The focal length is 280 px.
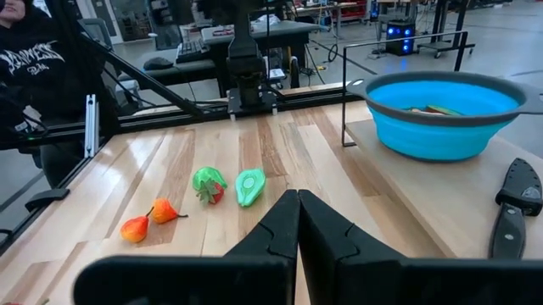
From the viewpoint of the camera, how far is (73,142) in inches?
31.07

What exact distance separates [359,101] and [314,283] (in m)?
0.700

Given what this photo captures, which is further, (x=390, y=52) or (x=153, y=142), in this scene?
(x=390, y=52)

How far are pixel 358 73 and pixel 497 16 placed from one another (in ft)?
13.144

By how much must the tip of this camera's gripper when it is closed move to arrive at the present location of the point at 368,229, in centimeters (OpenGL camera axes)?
(10.8, -7.5, -23.4)

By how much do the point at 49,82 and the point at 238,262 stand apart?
1.637 m

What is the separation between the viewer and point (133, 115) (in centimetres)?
76.0

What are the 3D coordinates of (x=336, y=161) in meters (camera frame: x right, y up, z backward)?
(0.111, -0.013, -0.485)

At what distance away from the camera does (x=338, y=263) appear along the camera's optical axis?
0.193ft

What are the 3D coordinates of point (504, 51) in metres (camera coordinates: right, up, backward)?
(3.193, 1.420, -3.786)

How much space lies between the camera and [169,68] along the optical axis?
3.416 feet

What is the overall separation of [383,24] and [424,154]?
534.1cm

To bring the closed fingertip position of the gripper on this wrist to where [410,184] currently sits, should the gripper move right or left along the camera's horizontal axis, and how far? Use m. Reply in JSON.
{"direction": "right", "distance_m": 0.157}

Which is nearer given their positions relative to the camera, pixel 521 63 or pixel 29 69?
pixel 29 69

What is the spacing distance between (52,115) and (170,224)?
134.3 centimetres

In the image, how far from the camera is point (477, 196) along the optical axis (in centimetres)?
30.2

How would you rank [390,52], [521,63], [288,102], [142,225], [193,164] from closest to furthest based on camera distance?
[142,225] < [193,164] < [288,102] < [521,63] < [390,52]

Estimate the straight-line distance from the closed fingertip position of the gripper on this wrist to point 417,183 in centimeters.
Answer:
27.9

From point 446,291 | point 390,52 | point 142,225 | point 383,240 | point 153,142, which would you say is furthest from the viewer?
point 390,52

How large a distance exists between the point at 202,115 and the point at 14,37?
107.7cm

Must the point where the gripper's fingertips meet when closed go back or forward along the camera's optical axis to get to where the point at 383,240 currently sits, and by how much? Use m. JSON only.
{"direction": "forward", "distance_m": 0.216}

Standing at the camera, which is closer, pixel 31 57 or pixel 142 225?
pixel 142 225

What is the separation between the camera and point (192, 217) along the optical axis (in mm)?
396

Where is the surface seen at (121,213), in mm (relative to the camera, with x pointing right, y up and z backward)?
(-230, -91, -419)

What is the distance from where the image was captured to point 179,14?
35.1cm

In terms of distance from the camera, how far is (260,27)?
1130 mm

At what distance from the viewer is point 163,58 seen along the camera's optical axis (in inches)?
41.69
